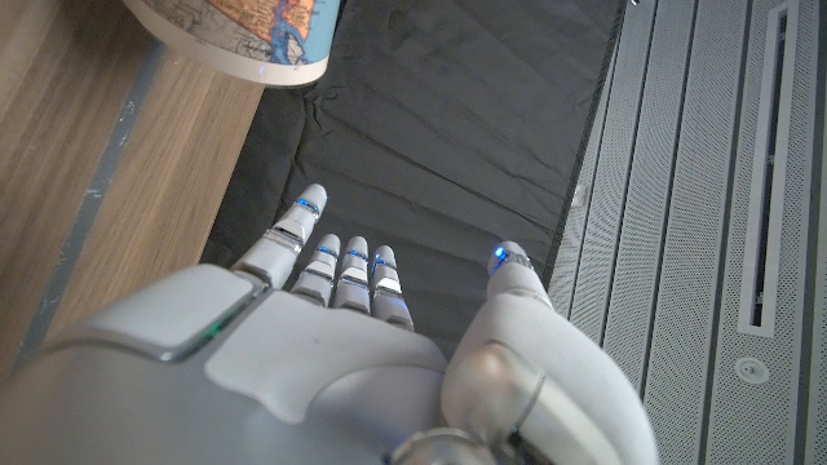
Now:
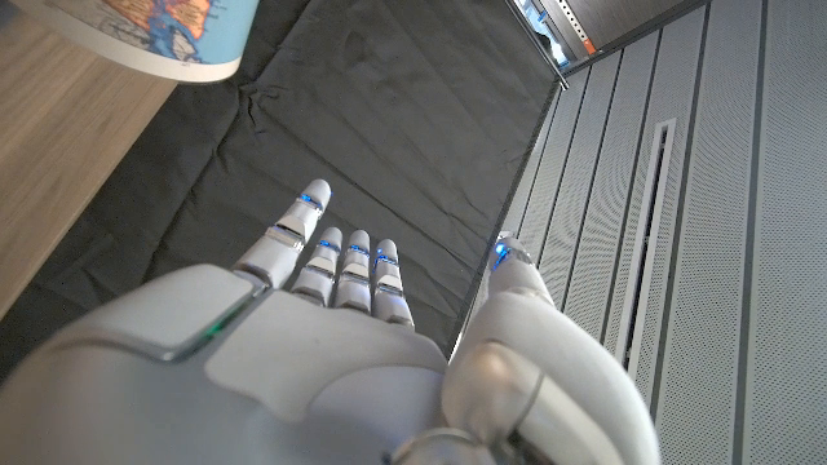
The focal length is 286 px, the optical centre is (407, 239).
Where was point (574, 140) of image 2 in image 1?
[650, 62]
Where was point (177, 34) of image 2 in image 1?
[290, 39]
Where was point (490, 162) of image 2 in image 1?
[555, 110]
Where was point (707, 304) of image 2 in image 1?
out of view
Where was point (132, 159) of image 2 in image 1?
[233, 182]
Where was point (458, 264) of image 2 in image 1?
[533, 226]
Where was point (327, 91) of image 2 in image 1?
[378, 78]
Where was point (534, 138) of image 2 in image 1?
[604, 71]
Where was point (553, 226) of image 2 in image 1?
[636, 167]
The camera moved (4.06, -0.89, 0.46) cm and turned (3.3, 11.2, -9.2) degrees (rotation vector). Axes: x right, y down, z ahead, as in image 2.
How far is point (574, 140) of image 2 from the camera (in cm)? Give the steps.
Match in image 1: (650, 62)
Lens distortion: small, but non-square pixels can throw off triangulation
Depth: about 181.3 cm
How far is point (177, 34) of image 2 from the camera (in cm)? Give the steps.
Match in image 1: (290, 39)
Lens distortion: small, but non-square pixels can throw off triangulation
Depth: about 15.3 cm
